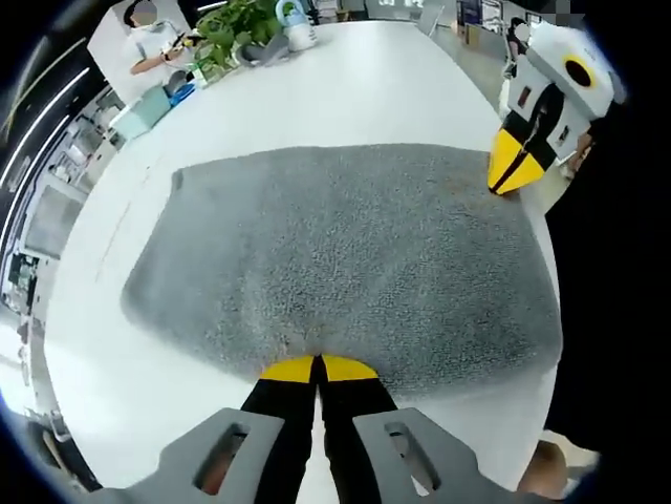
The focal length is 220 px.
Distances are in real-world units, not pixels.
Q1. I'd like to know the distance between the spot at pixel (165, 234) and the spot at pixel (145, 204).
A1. 133 mm.

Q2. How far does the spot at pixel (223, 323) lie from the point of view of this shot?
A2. 134 mm.

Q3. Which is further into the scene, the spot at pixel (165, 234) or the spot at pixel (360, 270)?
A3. The spot at pixel (165, 234).

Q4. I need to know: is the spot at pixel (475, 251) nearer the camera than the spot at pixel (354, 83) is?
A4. Yes.

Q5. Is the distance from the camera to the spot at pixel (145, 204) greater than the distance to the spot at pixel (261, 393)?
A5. Yes.

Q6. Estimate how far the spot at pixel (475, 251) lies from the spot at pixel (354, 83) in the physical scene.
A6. 311 mm.

